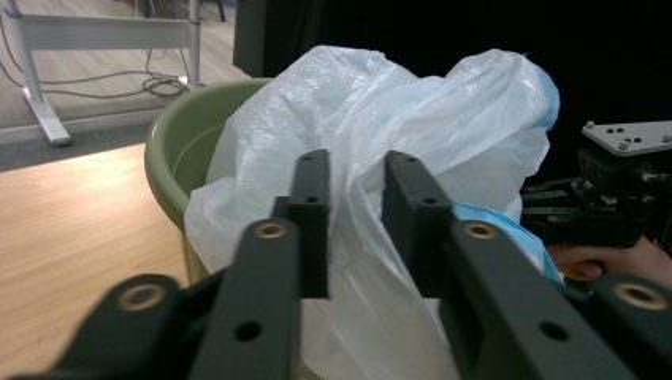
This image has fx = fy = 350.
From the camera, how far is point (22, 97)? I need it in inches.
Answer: It's about 60.2 in away.
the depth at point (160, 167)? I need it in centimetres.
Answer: I'd estimate 16.2 cm.
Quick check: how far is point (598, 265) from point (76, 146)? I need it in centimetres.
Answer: Somewhere around 171.9 cm.
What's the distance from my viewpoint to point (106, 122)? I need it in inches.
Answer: Looks like 62.2 in.
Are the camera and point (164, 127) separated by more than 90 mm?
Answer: yes
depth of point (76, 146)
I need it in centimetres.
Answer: Around 140.2 cm.
